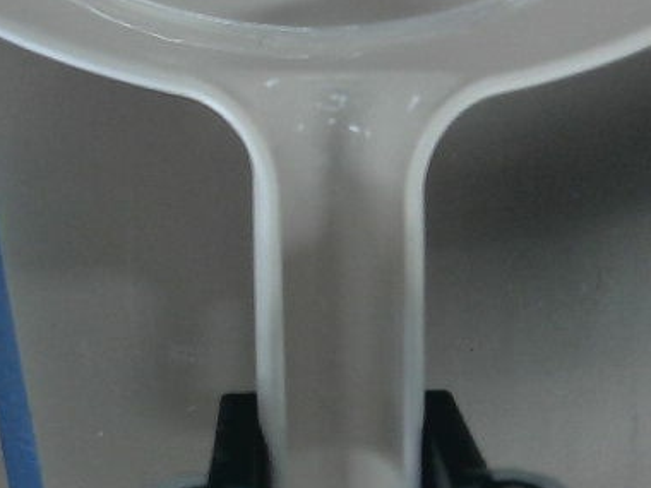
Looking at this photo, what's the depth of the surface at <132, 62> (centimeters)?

Around 14.3cm

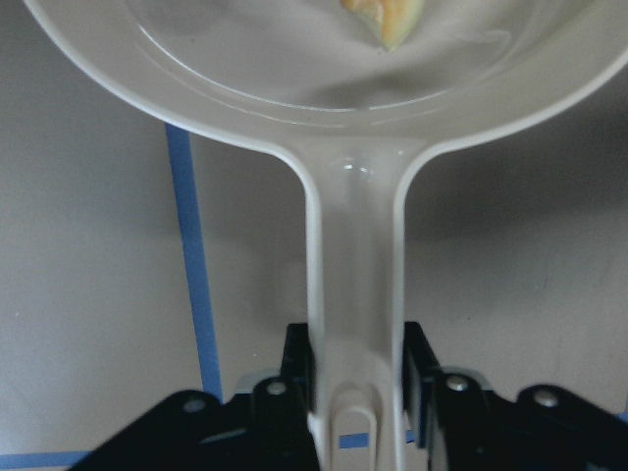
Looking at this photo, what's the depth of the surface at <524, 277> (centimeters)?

Around 23.5cm

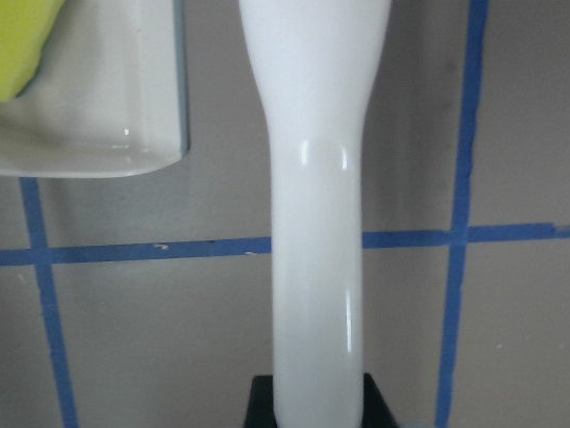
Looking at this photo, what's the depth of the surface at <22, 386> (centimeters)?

Around 30.1cm

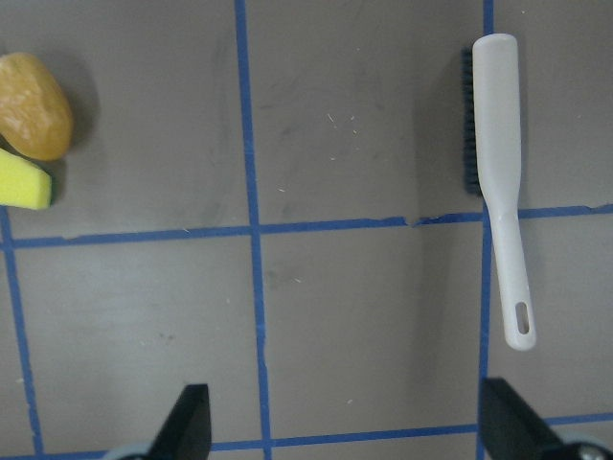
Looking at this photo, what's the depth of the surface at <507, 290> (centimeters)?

Around 38.6cm

